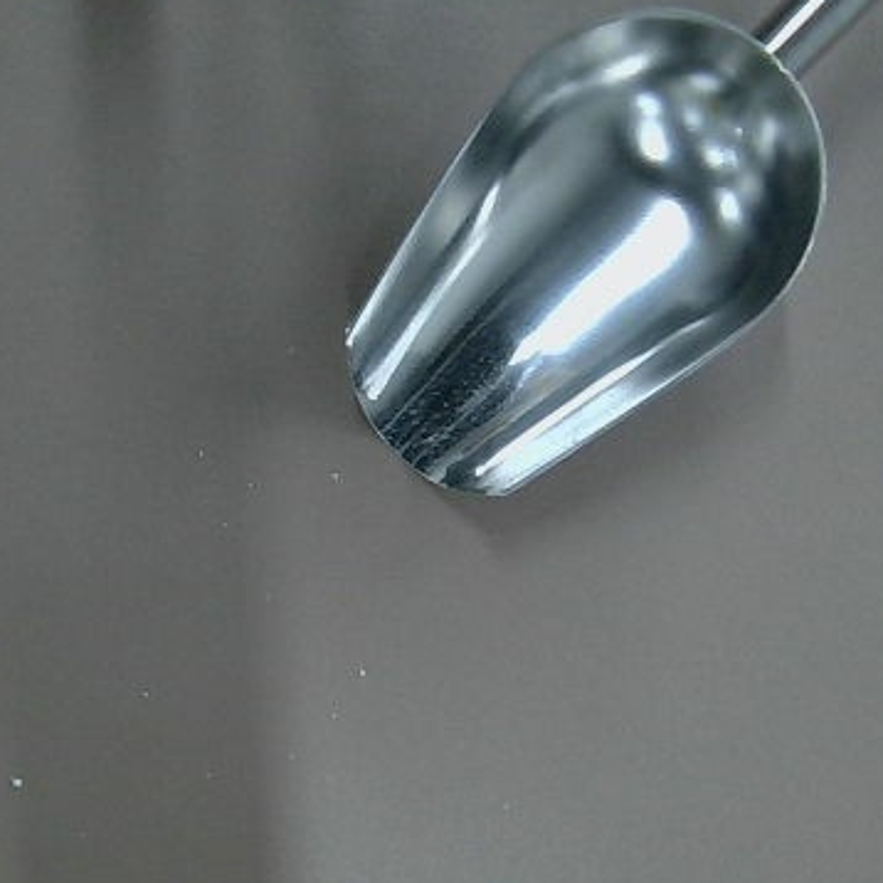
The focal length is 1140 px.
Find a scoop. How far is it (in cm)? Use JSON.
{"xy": [630, 205], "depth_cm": 32.9}
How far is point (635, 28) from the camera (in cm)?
32.2
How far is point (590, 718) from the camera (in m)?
0.355
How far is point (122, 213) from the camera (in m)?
0.367
